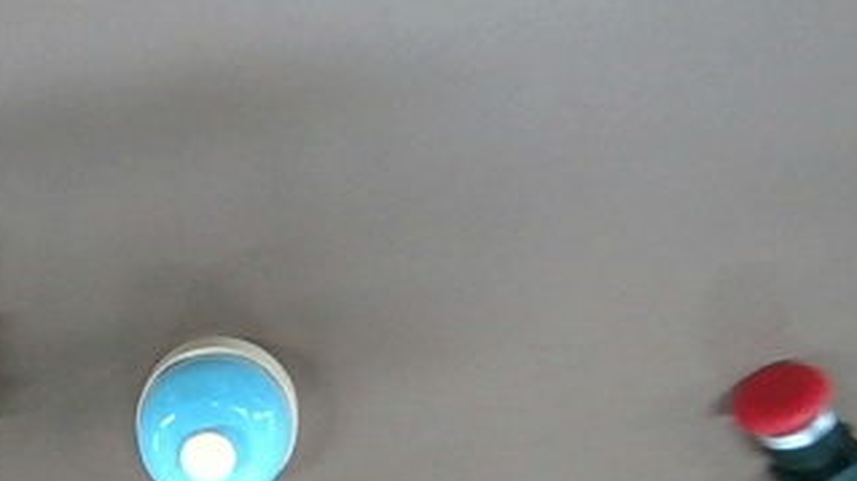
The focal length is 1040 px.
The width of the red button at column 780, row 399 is 3.6cm.
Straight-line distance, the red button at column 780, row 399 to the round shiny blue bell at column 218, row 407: 21.7cm.
